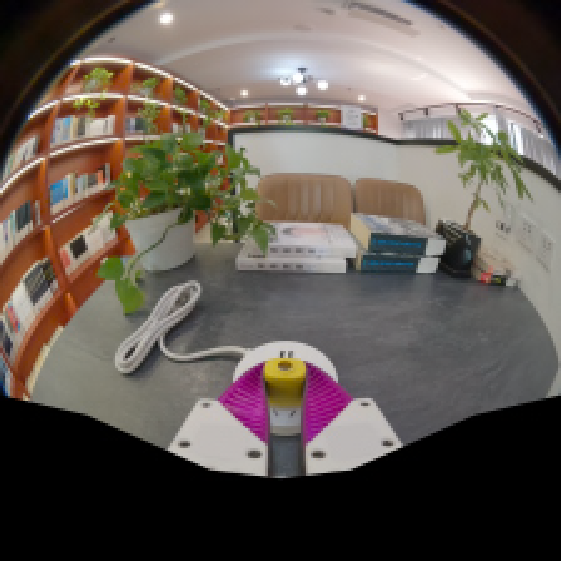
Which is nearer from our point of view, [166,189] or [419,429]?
[419,429]

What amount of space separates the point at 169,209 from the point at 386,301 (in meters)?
0.434

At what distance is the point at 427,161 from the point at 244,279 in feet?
4.054

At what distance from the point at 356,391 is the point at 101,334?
0.384 metres

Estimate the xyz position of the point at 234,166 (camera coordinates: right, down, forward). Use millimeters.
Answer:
(-96, -233, 401)

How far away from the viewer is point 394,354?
243 millimetres

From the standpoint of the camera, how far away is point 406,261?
40.5 cm

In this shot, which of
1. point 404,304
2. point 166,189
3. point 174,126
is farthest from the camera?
point 174,126

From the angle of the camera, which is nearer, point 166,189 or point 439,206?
point 166,189

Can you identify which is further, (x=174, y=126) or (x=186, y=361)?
(x=174, y=126)

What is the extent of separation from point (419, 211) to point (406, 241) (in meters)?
0.769

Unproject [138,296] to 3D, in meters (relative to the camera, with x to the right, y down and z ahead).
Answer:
(-0.241, 0.029, 0.314)

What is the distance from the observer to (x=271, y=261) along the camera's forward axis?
41.5 cm

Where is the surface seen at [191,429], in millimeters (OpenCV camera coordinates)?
(-38, 64, 71)

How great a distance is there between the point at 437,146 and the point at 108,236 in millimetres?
2363

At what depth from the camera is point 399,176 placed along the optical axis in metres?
1.228

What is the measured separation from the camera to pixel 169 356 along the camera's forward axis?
0.783 ft

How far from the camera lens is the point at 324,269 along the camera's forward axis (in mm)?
415

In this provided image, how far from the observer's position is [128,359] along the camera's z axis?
205 millimetres

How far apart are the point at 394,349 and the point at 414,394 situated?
2.92 inches

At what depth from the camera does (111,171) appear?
122.6 centimetres

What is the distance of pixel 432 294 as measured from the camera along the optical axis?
352mm

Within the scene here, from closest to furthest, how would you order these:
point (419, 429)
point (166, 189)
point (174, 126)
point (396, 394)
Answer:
1. point (419, 429)
2. point (396, 394)
3. point (166, 189)
4. point (174, 126)
